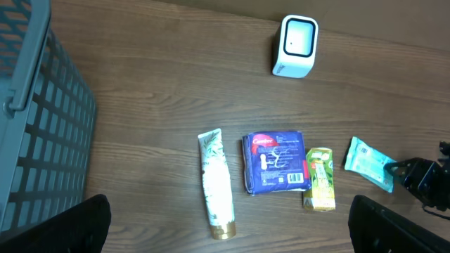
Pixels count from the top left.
Q1. is the basket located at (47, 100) left of the jaws
A1. yes

Q2. Would the gripper still be short of the basket after advancing 100 millimetres in the direction it points?
A2. yes

